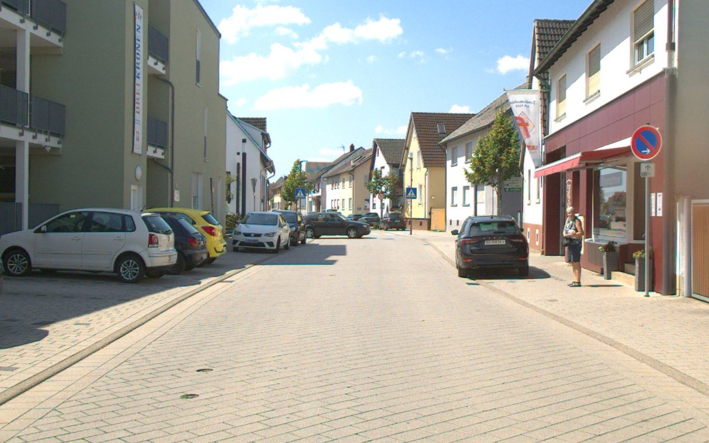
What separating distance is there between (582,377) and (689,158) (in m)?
8.64

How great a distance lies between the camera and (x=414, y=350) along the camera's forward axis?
8.47 m

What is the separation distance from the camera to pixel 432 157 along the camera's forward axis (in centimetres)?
6626

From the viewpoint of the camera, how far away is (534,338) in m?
9.61

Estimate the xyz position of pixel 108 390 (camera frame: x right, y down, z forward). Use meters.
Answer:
(-2.07, 1.35, 6.60)

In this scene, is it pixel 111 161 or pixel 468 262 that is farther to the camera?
pixel 111 161

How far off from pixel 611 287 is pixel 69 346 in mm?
10931

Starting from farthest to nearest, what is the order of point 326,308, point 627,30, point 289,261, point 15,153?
point 15,153 → point 289,261 → point 627,30 → point 326,308

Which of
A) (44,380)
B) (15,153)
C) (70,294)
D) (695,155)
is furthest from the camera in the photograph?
(15,153)

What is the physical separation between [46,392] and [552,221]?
76.9ft

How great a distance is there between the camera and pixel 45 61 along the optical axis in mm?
24898

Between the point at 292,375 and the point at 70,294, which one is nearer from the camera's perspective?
the point at 292,375

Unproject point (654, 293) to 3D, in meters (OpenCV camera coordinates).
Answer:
(5.64, 1.29, 14.71)

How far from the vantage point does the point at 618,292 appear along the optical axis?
14986mm

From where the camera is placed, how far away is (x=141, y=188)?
26.6 m

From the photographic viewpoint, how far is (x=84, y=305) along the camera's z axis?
1227 cm

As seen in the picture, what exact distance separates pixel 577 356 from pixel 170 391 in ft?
14.4

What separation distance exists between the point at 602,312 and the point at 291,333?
5.35 meters

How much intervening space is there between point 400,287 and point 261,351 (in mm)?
7763

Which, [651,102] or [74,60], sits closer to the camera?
[651,102]

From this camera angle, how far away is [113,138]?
24.8m

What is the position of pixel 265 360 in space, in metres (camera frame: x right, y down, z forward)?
(-0.91, 1.35, 8.00)

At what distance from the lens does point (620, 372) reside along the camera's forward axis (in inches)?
303
